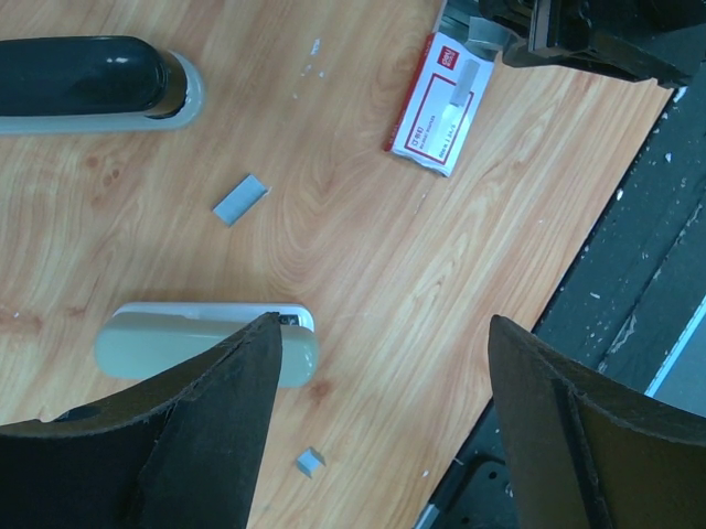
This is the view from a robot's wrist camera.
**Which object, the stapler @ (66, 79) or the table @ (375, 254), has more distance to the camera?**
The table is the farther one.

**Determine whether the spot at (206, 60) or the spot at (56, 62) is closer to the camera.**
The spot at (56, 62) is the nearer one.

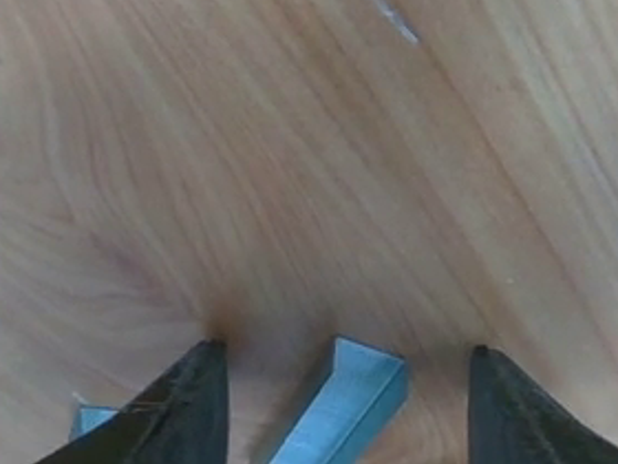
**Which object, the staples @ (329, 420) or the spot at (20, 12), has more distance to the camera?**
The staples @ (329, 420) is the farther one.

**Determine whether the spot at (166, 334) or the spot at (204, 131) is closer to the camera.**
The spot at (204, 131) is the nearer one.

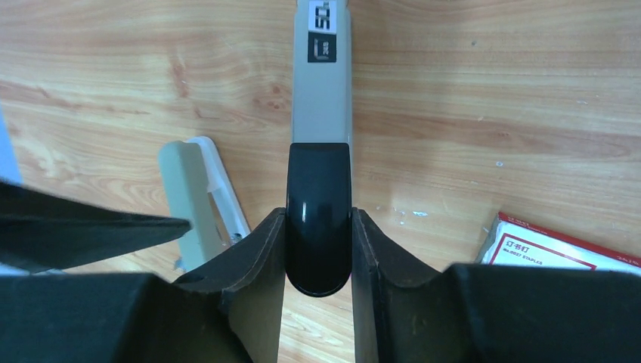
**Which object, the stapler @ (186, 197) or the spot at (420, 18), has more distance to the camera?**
The stapler @ (186, 197) is the farther one.

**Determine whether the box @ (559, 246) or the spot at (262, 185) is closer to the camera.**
The box @ (559, 246) is the nearer one.

